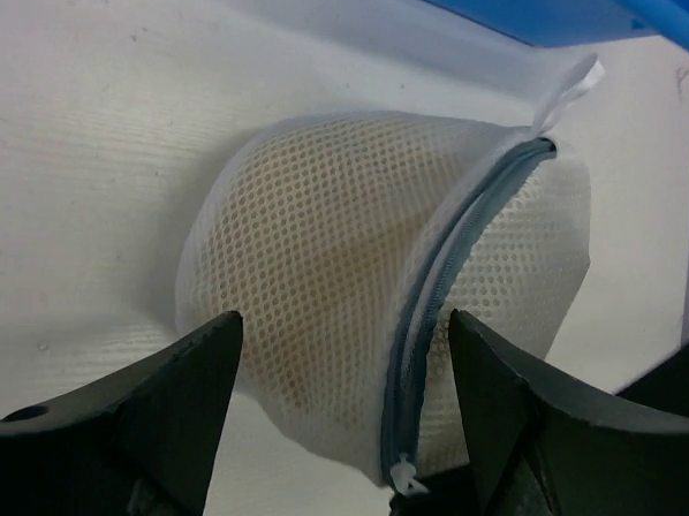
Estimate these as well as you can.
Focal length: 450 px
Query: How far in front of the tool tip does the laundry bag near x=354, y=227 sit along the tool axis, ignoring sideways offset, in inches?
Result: 1 inch
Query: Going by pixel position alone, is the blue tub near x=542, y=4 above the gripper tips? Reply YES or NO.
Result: YES
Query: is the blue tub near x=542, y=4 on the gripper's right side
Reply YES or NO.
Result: YES
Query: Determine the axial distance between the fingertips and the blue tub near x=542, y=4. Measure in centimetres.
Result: 21 centimetres
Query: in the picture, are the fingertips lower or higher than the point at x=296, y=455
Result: higher
